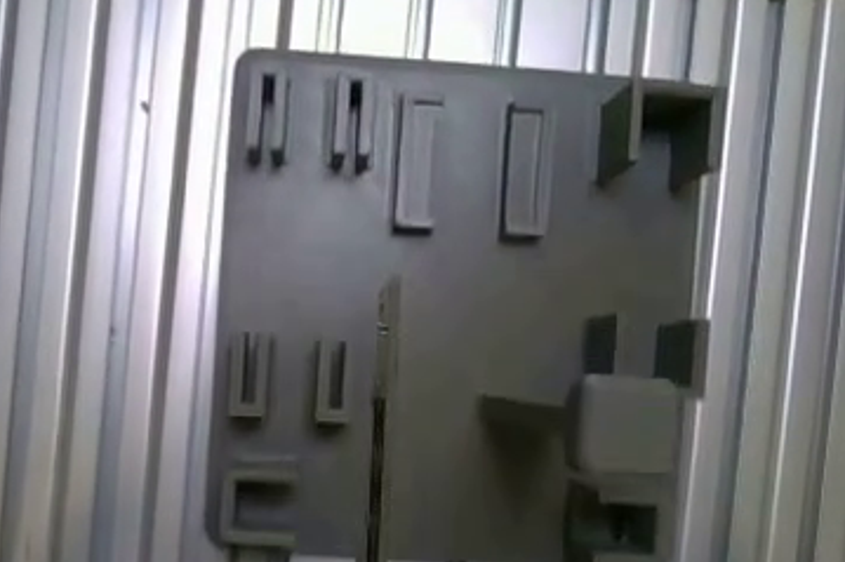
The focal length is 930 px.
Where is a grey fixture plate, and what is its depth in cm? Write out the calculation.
Position in the image: (526, 198)
Endpoints: (442, 561), (480, 69)
Apparent span = √((480 - 442)² + (561 - 69)²) = 493 px
Real span ≈ 21.6 cm
Depth = focal length × real span / apparent span = 930 × 21.6 / 493 = 40.7 cm
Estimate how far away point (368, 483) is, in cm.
40.7
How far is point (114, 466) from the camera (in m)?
0.409
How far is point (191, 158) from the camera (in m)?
0.407
